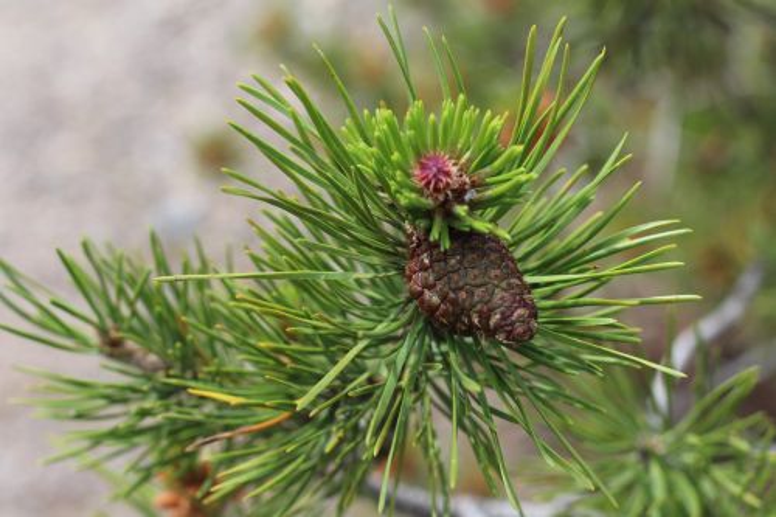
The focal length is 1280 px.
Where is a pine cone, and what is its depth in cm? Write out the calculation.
Position in the image: (471, 287)
Endpoints: (410, 249), (536, 328)
Size in pixels = √((536 - 410)² + (328 - 249)²) = 149 px
Actual size ≈ 4.2 cm
Depth = focal length × actual size / size in pixels = 1280 × 4.2 / 149 = 36.1 cm
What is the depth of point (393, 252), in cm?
37.9
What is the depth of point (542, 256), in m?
0.404
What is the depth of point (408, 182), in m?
0.354
